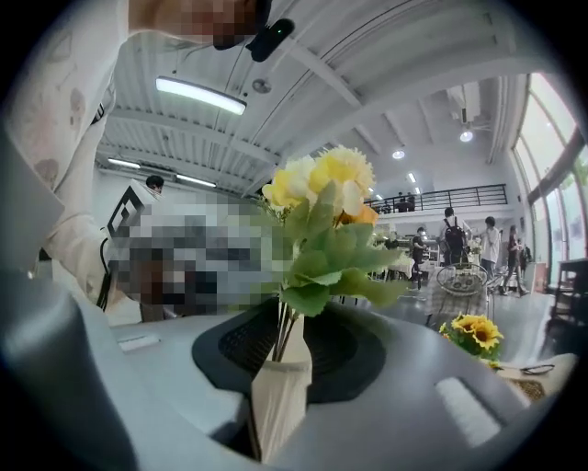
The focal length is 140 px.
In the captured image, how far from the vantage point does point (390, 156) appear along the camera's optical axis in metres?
5.23

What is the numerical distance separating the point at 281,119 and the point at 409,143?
6.14 m

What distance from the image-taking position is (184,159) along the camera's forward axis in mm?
2927

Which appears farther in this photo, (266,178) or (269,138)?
(266,178)

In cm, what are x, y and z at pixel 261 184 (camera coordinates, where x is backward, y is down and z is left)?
(-373.6, -131.9, 86.2)

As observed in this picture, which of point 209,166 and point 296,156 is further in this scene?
point 209,166

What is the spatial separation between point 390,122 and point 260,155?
16.900 feet

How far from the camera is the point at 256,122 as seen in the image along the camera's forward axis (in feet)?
6.08

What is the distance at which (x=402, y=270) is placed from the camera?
2.67 m

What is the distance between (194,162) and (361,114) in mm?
3966

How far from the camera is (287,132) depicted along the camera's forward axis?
2028mm

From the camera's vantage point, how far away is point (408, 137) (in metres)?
4.04

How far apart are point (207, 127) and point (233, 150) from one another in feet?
2.46

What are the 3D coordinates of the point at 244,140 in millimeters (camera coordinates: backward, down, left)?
(-2285, -1726, 894)

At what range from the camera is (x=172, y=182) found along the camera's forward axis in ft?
11.62

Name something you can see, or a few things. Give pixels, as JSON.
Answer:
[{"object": "cream vase", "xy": [281, 405]}]

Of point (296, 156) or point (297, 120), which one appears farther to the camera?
point (296, 156)

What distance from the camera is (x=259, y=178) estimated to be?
3.41 m
